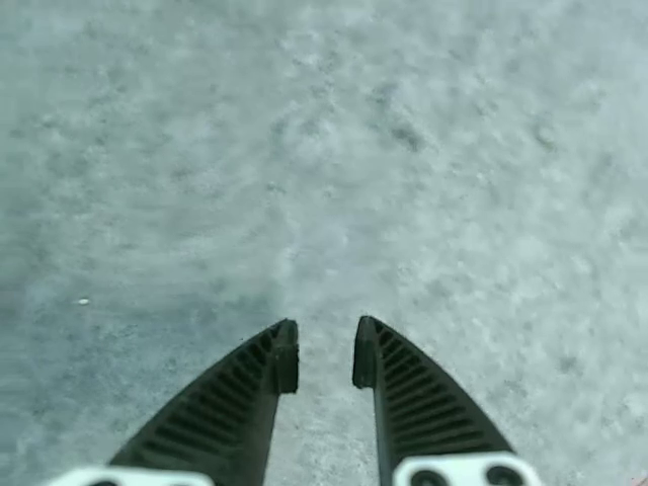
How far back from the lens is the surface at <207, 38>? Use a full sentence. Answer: From the lens, the surface at <207, 38> is about 143 mm away.
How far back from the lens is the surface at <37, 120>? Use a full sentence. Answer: From the lens, the surface at <37, 120> is about 138 mm away.
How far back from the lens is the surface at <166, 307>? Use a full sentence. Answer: From the lens, the surface at <166, 307> is about 151 mm away.
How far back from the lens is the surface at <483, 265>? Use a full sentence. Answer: From the lens, the surface at <483, 265> is about 167 mm away.
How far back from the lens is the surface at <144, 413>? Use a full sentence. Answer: From the lens, the surface at <144, 413> is about 154 mm away.
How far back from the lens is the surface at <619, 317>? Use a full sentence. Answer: From the lens, the surface at <619, 317> is about 177 mm away.
